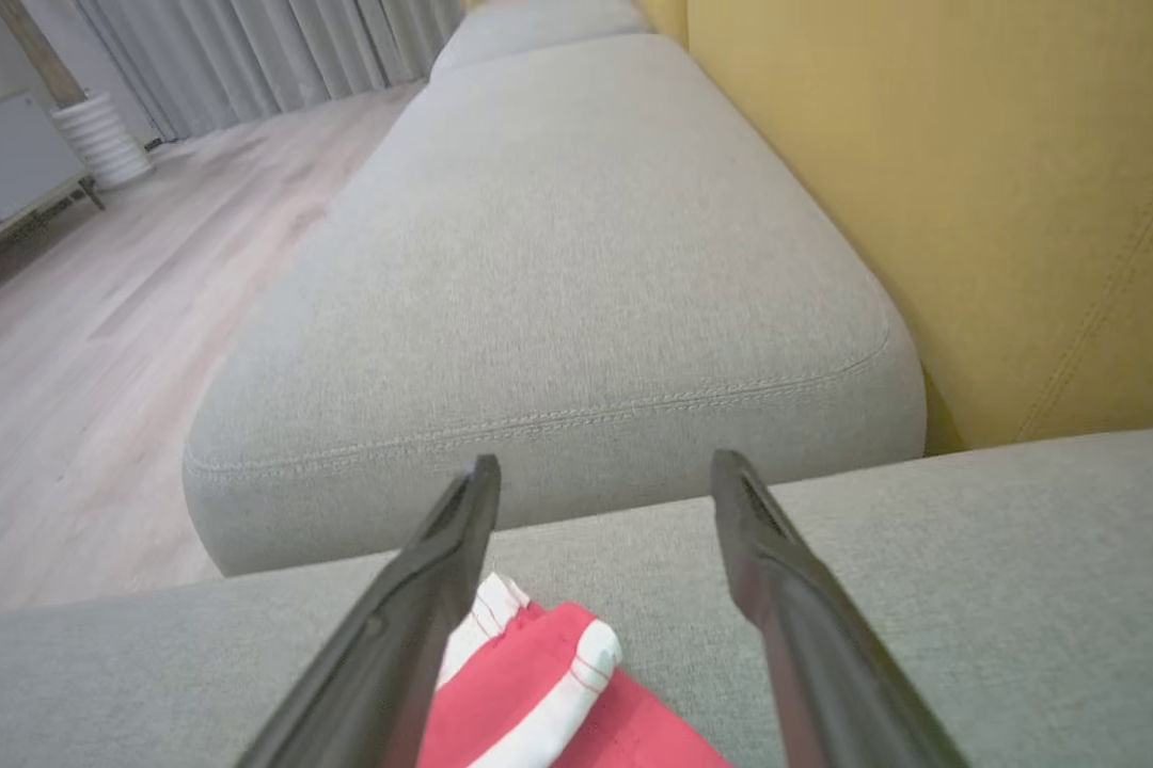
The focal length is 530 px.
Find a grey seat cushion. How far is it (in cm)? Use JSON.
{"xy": [575, 297], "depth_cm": 37.6}
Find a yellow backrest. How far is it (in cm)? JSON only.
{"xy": [1026, 142], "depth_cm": 28.8}
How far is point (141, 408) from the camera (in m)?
1.028
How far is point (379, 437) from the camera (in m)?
0.345
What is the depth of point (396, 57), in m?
2.691
